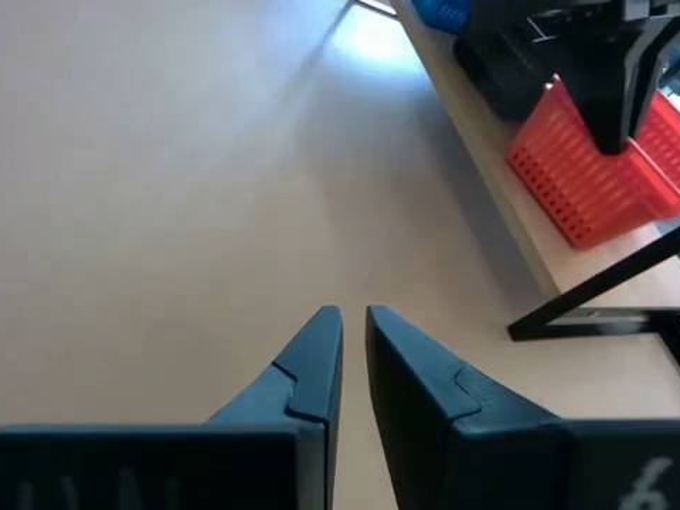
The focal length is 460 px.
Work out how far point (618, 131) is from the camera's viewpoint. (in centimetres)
Depth: 26.0 centimetres.

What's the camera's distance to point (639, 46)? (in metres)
It's 0.237 metres away.

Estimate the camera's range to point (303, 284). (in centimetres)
Roughly 24.8 centimetres.

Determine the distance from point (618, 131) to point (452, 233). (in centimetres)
About 11.6 centimetres.

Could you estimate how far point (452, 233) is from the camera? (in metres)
About 0.331 metres from the camera.

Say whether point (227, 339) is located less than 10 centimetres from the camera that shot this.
no

